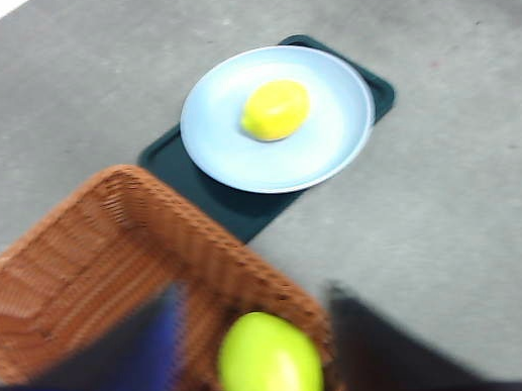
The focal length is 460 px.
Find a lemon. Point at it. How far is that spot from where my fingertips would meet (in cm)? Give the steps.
Where the fingertips would meet: pixel (252, 296), depth: about 13.3 cm
Lemon: pixel (275, 109), depth: about 46.1 cm
Forward = object depth - fingertip depth = 46.1 - 13.3 = 32.8 cm
Right of the fingertips: about 2.2 cm
Down from the fingertips: about -12.2 cm
Straight-line distance = sqrt(forward^2 + right^2 + down^2) = sqrt(32.8^2 + 2.2^2 + (-12.2)^2) = 35.1 cm
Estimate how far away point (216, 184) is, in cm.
48.2
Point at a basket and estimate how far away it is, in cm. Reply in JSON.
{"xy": [55, 284], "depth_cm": 43.1}
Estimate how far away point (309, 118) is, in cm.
50.9
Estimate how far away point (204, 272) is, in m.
0.415
